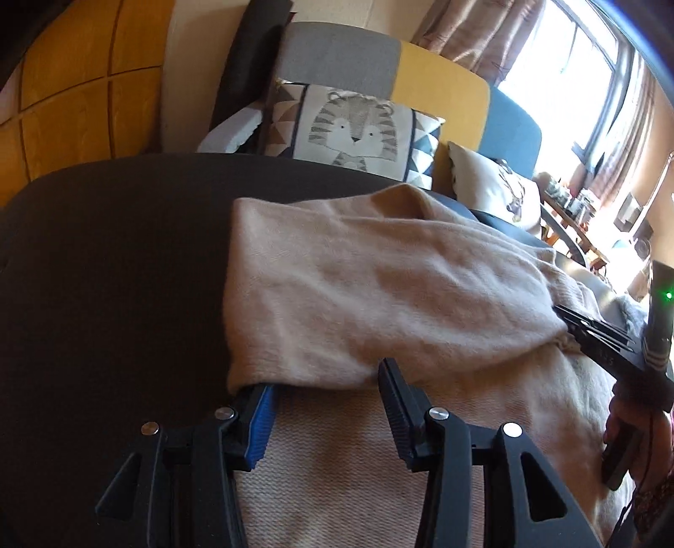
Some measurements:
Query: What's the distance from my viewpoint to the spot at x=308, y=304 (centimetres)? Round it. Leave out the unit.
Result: 14
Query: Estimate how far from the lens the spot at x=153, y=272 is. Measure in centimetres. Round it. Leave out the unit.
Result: 16
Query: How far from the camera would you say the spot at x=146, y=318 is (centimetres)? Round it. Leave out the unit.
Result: 13
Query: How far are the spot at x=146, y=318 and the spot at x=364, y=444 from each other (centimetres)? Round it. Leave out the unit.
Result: 15
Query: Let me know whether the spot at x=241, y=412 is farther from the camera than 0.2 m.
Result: no
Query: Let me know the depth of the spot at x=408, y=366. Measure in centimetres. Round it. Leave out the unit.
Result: 13
